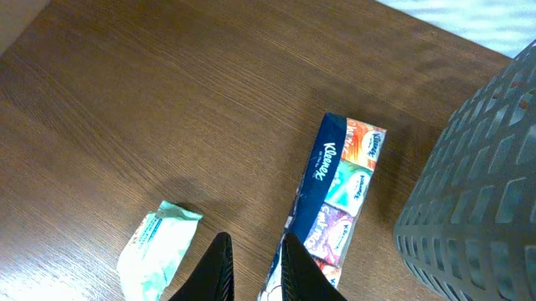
Q: How far is the pale green wipes pack displaced vertically from the end effector's aim, in the end effector frame?
A: down by 162 mm
Q: Am I to the right of the pale green wipes pack, meaning I should slide left? True or false?
A: true
Q: Distance the end effector must still advance to draw even with the long Kleenex tissue multipack at (345,153)?
A: 199 mm
Q: Left/right offset of the long Kleenex tissue multipack at (345,153) with respect to the end effector?
A: right by 86 mm
Q: At what distance from the camera does the pale green wipes pack appear?
A: 300 mm
